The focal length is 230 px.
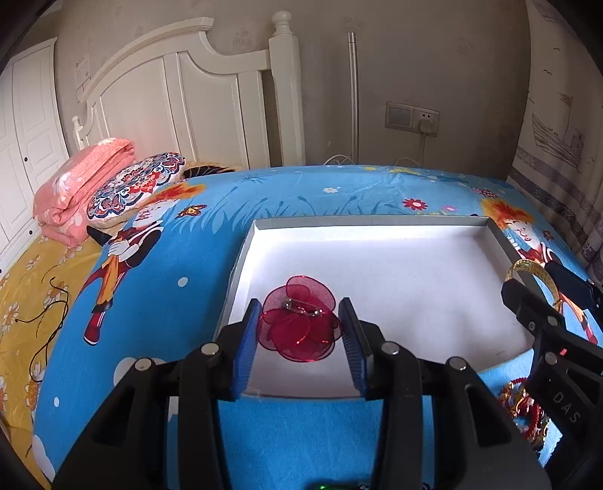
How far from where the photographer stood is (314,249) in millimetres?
234

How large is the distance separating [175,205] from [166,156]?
0.43 metres

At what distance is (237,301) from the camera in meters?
0.18

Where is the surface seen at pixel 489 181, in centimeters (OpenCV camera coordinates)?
(43.3, -15.4, 38.6)

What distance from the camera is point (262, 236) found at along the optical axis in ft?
0.80

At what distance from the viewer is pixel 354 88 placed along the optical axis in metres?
0.52

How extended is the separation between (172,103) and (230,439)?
100.7 centimetres

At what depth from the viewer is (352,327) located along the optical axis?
94 mm

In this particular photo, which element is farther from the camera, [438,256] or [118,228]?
[118,228]

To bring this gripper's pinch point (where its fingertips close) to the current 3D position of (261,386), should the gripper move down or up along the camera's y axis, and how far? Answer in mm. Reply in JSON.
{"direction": "down", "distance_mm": 62}

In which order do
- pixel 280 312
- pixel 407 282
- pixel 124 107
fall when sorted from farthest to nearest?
pixel 124 107 > pixel 407 282 > pixel 280 312

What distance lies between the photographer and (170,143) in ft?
2.63

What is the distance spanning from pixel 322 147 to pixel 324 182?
0.43m

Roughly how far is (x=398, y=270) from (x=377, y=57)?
0.67 m

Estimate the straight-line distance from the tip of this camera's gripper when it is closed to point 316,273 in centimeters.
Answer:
8.3

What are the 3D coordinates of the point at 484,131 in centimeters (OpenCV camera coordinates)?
(61.0, -38.5, 51.3)

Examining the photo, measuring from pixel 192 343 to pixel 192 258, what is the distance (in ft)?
0.36

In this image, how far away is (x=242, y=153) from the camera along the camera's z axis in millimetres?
773

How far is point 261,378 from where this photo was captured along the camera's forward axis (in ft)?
0.48

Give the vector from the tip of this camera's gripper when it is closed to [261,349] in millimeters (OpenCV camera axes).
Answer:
(-29, 41, 30)

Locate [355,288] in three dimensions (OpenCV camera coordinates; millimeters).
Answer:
(48, 35, 196)

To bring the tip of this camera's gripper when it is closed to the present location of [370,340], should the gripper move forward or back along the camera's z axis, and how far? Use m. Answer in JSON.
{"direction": "back", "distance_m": 0.048}

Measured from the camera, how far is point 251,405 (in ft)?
0.43

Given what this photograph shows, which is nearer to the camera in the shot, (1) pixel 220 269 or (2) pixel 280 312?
(2) pixel 280 312

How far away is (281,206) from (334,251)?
0.403 feet

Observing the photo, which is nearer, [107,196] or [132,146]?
[107,196]

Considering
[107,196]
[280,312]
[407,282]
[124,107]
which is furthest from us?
[124,107]
